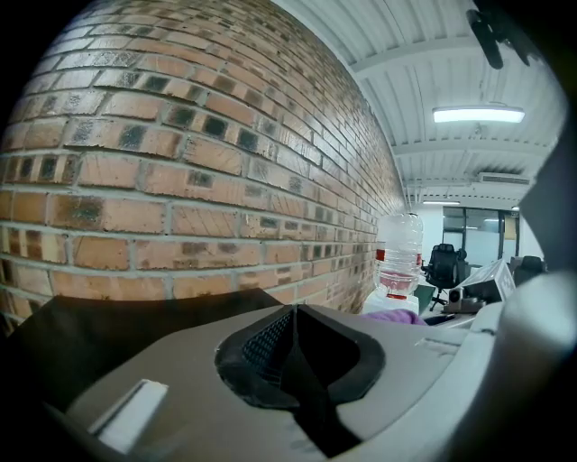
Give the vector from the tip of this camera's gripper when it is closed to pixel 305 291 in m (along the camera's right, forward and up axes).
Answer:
(0.033, 0.304, -0.139)

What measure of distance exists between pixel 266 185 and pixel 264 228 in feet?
0.32

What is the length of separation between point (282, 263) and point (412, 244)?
0.66 metres

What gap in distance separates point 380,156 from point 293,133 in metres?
1.17

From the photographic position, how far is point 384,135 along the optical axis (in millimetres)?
1286

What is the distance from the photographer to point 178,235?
186mm

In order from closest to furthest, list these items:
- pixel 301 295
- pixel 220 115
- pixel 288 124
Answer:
pixel 220 115, pixel 288 124, pixel 301 295

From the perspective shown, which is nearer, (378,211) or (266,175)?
(266,175)

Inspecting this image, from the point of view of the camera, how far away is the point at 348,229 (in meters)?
0.59

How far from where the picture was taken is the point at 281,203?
327mm

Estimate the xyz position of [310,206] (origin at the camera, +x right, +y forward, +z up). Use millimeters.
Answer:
(54, 399, 77)

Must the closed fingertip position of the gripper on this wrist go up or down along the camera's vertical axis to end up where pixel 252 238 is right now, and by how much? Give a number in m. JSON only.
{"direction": "up", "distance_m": 0.039}

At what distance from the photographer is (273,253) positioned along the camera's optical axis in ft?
1.05

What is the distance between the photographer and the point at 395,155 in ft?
6.31

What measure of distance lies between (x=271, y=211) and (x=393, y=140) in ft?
9.26

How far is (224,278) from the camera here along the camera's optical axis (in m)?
0.24

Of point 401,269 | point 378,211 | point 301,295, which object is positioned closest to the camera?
point 301,295

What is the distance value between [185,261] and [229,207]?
4.90 inches

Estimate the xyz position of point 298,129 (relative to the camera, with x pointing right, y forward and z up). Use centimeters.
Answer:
(1.9, 34.5, 30.3)

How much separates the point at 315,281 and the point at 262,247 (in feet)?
0.82

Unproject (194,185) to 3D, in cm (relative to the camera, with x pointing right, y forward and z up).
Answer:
(-16.8, 19.6, 8.0)

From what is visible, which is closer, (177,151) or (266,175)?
(177,151)

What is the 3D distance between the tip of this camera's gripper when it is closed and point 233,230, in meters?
0.20

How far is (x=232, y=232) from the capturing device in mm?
250

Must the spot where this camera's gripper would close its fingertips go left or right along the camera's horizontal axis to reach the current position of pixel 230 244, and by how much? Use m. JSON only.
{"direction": "left", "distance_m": 0.128}

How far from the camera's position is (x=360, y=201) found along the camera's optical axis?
2.198 ft

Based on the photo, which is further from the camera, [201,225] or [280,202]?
[280,202]
